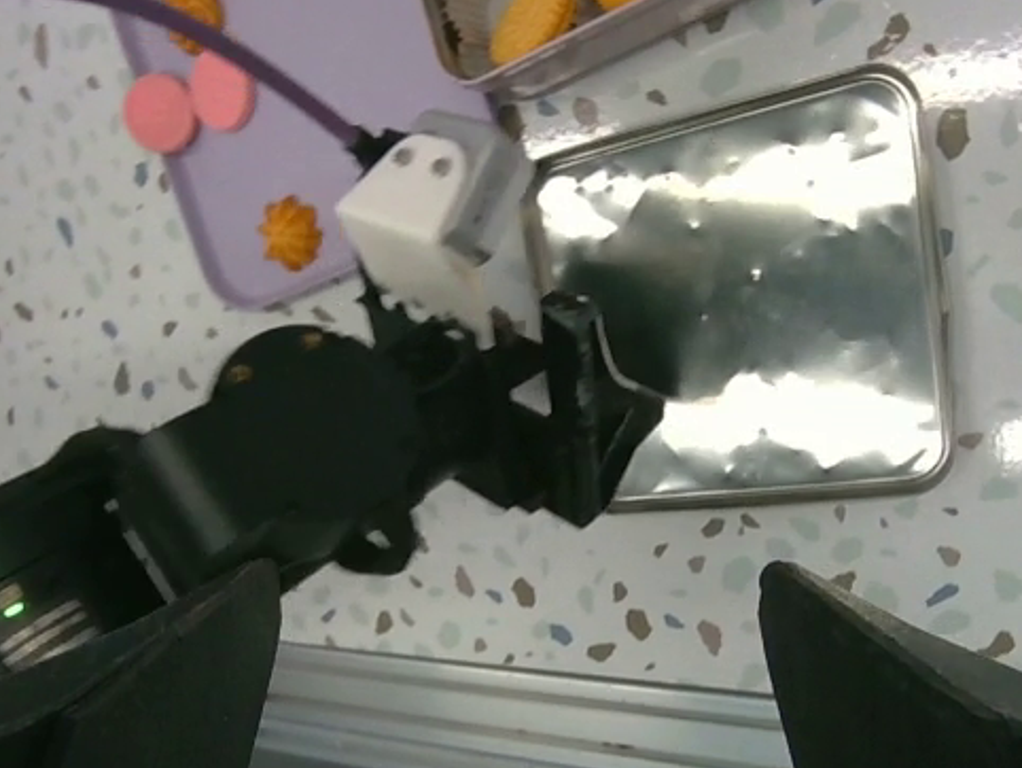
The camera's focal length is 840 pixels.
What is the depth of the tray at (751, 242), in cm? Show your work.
Actual span ≈ 18.4 cm
Edges: (713, 111), (773, 497)
Span in the image = sqrt((773 - 713)^2 + (497 - 111)^2) = 391 px
Distance = focal length * actual span / span in the image = 840 * 18.4 / 391 = 39.5 cm
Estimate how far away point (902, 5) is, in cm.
33.6
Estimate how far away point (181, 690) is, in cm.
10.6
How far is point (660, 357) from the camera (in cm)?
42.0
